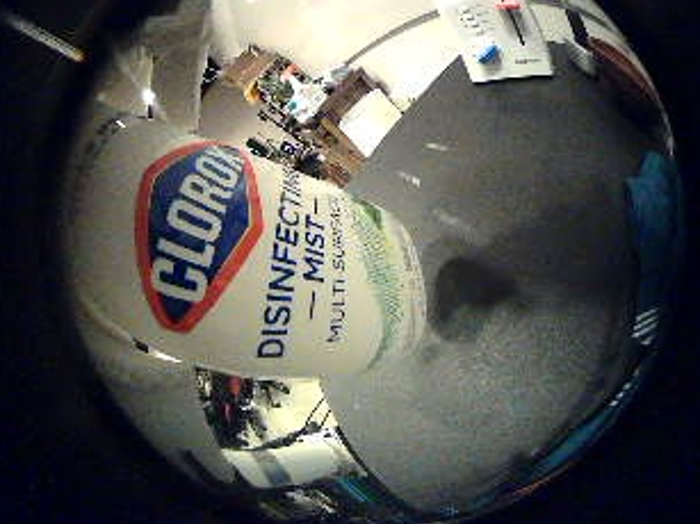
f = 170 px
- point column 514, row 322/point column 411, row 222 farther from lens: point column 411, row 222
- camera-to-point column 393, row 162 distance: 25 cm
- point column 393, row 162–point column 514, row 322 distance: 28 cm
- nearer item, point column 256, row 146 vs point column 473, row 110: point column 473, row 110
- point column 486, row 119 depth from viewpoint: 13 cm
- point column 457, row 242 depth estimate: 15 cm
